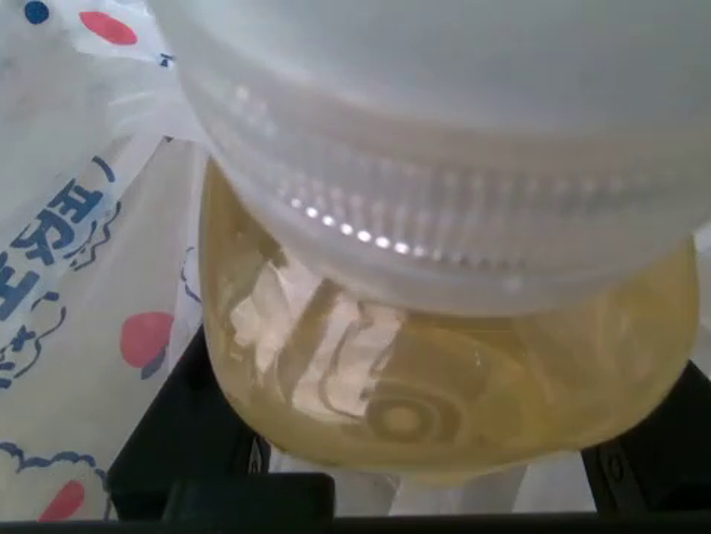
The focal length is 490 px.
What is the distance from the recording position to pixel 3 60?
124 millimetres

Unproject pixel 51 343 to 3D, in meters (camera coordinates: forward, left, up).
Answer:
(0.193, 0.121, -0.030)

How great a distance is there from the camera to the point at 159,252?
0.208 metres

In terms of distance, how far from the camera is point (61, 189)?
0.161 metres

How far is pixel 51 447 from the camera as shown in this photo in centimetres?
20.2

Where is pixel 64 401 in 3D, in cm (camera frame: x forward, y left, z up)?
(20.1, 12.0, -5.5)

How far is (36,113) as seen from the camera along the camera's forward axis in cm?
13.4

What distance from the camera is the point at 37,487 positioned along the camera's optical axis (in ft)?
0.657

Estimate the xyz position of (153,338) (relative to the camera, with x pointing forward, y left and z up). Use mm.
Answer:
(216, 90, -32)

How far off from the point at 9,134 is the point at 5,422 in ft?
0.408

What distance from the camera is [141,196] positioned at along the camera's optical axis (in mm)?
195

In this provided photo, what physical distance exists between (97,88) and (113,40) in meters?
0.015

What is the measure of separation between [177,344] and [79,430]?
51 millimetres

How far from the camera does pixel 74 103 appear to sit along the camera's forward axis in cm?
13.9

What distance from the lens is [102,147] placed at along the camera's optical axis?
16.1cm
